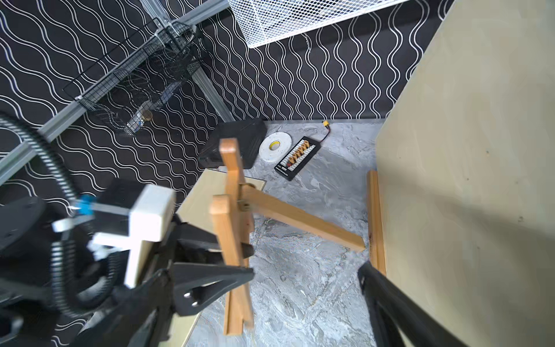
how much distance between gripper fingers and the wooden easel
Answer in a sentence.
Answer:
The wooden easel is located 10.7 centimetres from the end effector's fingertips.
